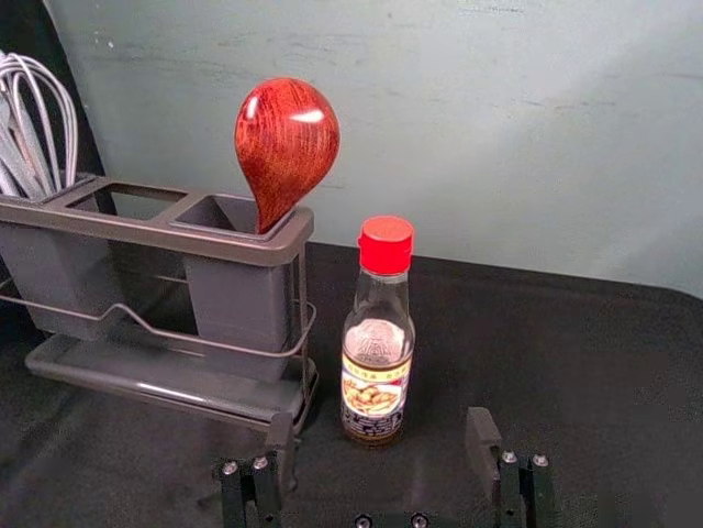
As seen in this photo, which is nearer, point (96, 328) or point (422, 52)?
point (96, 328)

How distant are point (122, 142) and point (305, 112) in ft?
2.58

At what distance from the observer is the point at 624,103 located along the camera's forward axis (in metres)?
0.68

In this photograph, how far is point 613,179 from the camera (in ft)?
2.42

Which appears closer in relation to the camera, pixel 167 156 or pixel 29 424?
pixel 29 424

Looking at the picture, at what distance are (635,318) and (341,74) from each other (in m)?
0.56

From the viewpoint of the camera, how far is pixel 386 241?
8.88 inches

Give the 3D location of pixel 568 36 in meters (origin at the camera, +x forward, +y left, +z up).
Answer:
(0.641, -0.325, 0.341)

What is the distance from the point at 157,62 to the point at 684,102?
875mm

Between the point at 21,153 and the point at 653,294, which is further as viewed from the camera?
the point at 653,294

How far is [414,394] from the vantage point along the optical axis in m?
0.36

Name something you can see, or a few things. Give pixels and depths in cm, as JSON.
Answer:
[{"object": "bottle", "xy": [376, 375], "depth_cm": 26.6}]

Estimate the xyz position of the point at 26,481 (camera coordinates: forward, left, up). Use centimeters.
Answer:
(28.6, 21.6, -14.4)

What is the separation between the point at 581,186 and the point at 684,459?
0.54m

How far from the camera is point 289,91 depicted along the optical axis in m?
0.23

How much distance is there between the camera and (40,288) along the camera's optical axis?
1.015 ft

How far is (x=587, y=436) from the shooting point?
0.33 meters

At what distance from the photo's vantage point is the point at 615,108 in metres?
0.68
